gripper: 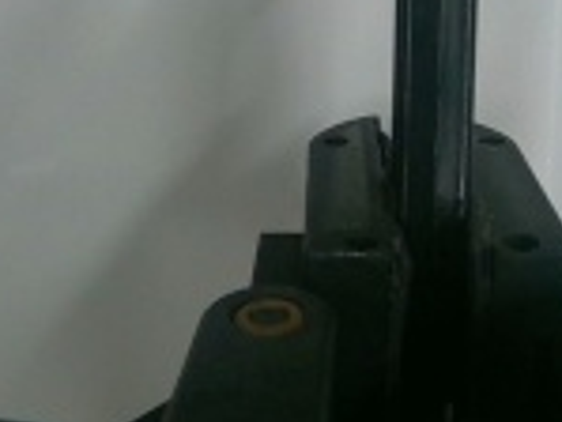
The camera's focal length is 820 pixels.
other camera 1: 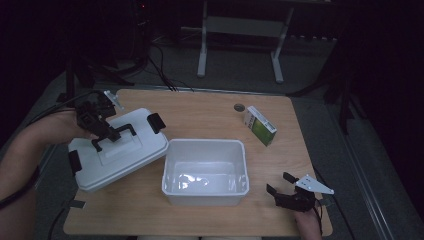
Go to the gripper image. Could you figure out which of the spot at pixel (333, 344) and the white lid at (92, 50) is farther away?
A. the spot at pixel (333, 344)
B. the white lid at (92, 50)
B
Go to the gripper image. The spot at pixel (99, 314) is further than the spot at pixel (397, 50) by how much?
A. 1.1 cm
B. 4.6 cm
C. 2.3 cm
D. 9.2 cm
D
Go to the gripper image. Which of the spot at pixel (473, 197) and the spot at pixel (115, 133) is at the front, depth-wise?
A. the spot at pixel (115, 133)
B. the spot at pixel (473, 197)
B
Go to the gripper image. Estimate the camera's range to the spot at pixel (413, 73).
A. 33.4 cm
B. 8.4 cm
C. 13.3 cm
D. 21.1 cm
B
